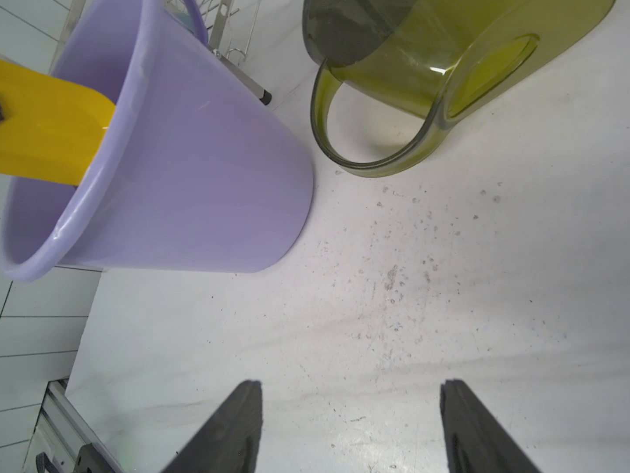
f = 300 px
**From the wrist camera's point of view, how high or low is the yellow scoop seen at [43, 144] relative to the gripper's aim? Use cm.**
In the wrist camera image, the vertical offset of the yellow scoop seen at [43, 144] from the gripper's pointing line is 4.9 centimeters up.

**lateral delta fingertips to the yellow scoop seen at [43, 144]
Use cm.**
The left/right gap between the gripper fingers and the yellow scoop seen at [43, 144] measures 19.4 centimeters left.

**Still short of the yellow scoop seen at [43, 144] after the jaws advance 28 centimeters straight ahead?**
No

